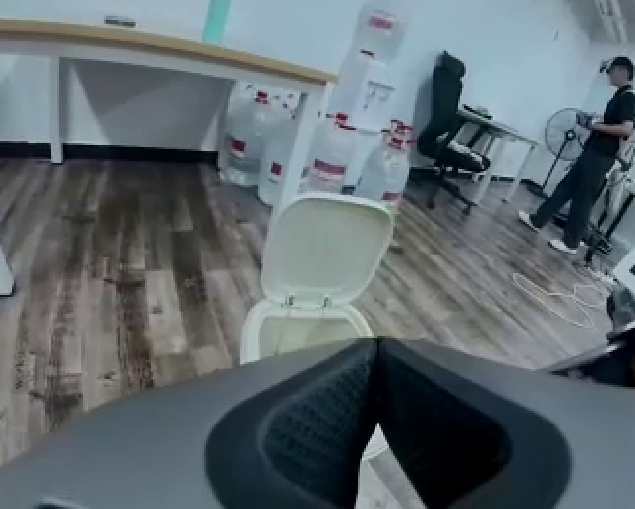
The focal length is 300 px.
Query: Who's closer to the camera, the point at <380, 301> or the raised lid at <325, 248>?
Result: the raised lid at <325, 248>
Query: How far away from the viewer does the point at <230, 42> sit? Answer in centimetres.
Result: 154.1cm
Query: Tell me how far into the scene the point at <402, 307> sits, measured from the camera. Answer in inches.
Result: 52.3in
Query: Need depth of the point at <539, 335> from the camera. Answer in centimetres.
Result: 136.6cm
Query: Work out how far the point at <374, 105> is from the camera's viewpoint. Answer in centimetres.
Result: 190.5cm
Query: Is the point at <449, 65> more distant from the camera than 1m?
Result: yes
